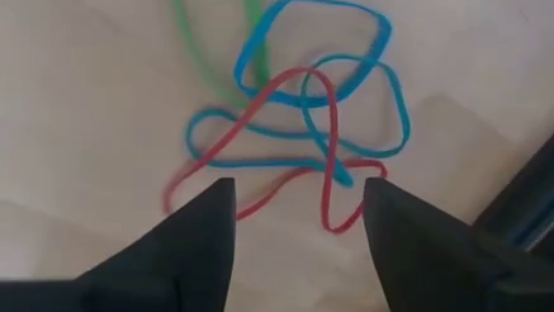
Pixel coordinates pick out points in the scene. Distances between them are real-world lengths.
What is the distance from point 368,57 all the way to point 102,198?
0.429ft

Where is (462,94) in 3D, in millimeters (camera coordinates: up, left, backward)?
(29, -85, -193)

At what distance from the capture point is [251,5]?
15.3 cm

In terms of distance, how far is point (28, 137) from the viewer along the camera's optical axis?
0.517 feet

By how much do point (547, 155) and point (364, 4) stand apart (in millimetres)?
135

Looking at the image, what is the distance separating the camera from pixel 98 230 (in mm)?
185

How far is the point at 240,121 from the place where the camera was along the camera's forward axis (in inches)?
6.88

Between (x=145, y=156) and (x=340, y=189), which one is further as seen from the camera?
(x=340, y=189)

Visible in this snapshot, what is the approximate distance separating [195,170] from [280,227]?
0.054 m

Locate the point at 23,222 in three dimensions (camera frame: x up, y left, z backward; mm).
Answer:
(-29, 112, -175)

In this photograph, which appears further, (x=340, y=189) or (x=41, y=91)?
(x=340, y=189)

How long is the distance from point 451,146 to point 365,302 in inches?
4.12

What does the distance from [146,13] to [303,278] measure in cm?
15.7

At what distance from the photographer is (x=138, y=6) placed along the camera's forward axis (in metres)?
0.144

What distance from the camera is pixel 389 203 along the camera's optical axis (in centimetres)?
9.0

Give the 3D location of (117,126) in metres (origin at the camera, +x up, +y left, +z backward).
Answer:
(0.012, 0.066, -0.164)

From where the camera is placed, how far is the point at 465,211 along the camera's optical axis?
22.9cm

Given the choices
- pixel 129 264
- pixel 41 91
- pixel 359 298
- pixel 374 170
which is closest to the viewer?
pixel 129 264

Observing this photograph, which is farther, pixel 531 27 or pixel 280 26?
pixel 531 27

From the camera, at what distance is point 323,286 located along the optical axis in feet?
0.764

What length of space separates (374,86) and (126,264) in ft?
0.474

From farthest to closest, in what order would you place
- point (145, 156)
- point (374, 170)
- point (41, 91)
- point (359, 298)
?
point (359, 298) → point (374, 170) → point (145, 156) → point (41, 91)

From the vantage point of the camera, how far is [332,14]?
16.2 centimetres
